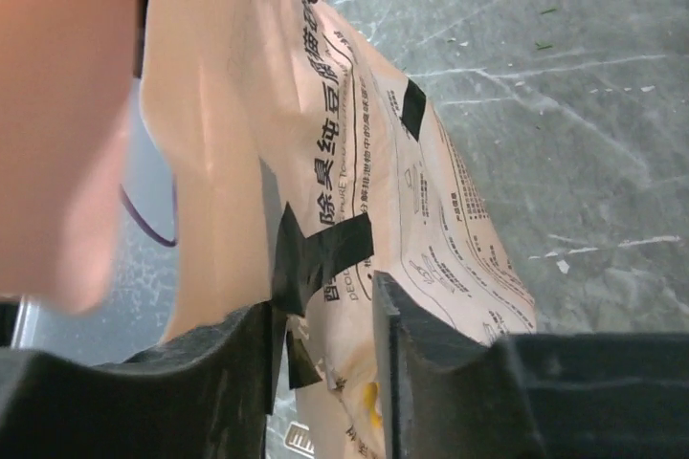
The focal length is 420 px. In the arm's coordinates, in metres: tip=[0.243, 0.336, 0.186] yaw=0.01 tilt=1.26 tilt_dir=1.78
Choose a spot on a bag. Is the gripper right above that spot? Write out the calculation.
Bag: at (273, 93)
Going straight down, the gripper lands at: (331, 279)
Offset right in the image: about 0.002 m
Offset up in the image: about 0.054 m
Image right, in the arm's axes = (cos(yaw), sin(yaw)) = (cos(0.01), sin(0.01)) = (1.000, 0.010)
Image up, in the arm's axes = (-sin(yaw), cos(yaw)) = (-0.010, 1.000)
Move = offset right * image right + offset up * image up = 0.002 * (1.000, 0.010) + 0.054 * (-0.010, 1.000) = (0.001, 0.054) m
Goal = tip + move = (0.243, 0.336) + (0.001, 0.054) = (0.244, 0.390) m
Length of the move = sqrt(0.001^2 + 0.054^2) = 0.054 m
Lined up (within 0.02 m)? 0.054 >= 0.02, so no
